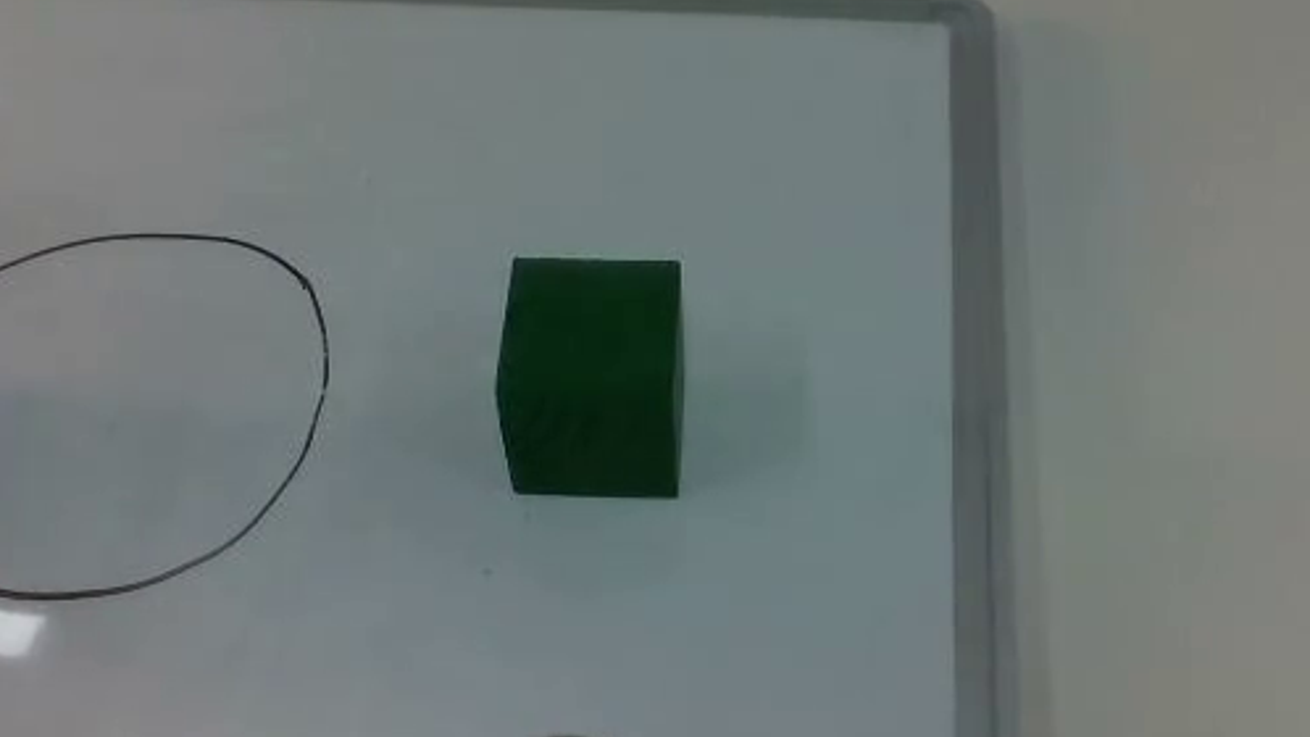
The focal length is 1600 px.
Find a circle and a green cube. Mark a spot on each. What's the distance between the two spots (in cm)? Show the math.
Circle: pixel (316, 375), depth ~ 50.3 cm
Green cube: pixel (595, 377), depth ~ 42.9 cm
Difference across the image ~ 9.1 cm
Depth difference = 50.3 - 42.9 = 7.4 cm
Distance = sqrt(difference across the image**2 + depth difference**2) = sqrt(9.1**2 + 7.4**2) = 11.7 cm
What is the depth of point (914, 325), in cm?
50.7
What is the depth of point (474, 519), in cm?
46.5
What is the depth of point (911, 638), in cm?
43.4
